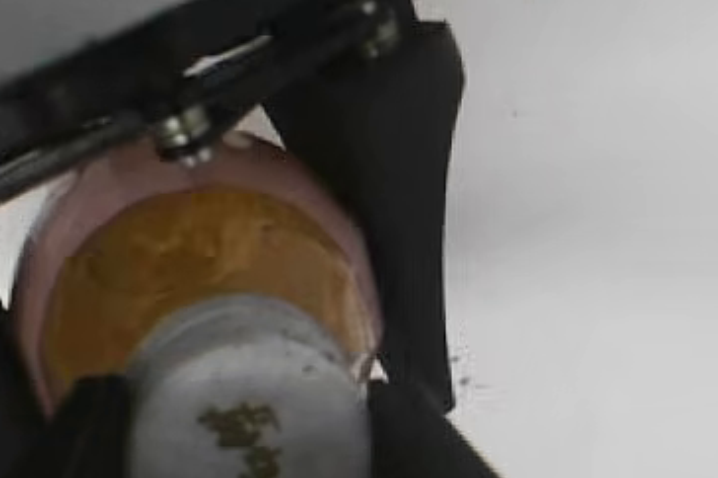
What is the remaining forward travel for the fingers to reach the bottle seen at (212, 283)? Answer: ~1.5 centimetres
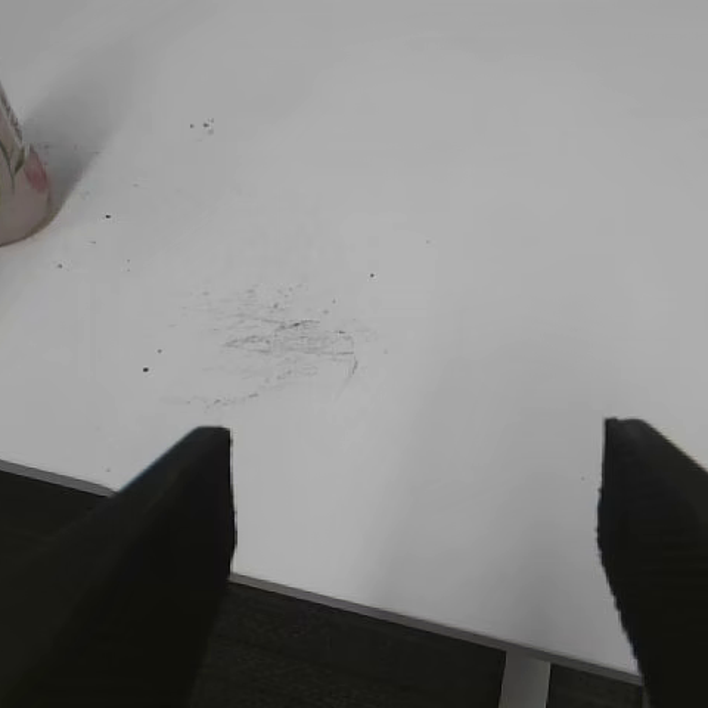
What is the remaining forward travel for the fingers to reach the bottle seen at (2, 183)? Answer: ~30.8 centimetres
